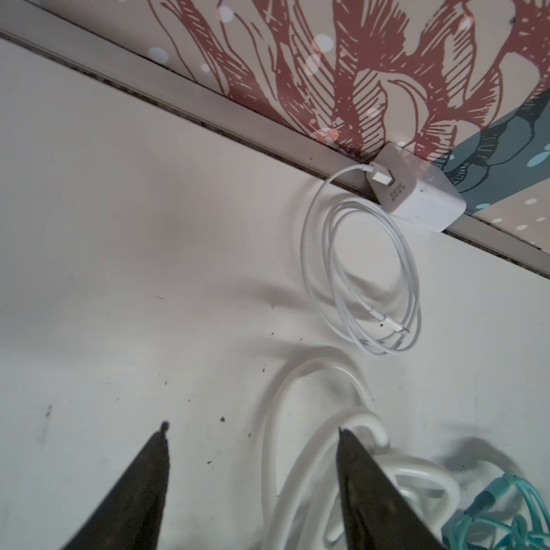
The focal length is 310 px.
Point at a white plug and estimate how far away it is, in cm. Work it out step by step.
Pixel: (419, 195)
Edges: (373, 168), (460, 215)
Size in the image = sqrt((460 - 373)^2 + (215 - 168)^2) = 99 px
Actual size: about 6.8 cm
Distance from the camera = focal length * actual size / size in the image = 310 * 6.8 / 99 = 21.3 cm
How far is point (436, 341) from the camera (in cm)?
22.4
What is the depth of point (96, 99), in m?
0.153
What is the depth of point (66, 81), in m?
0.149
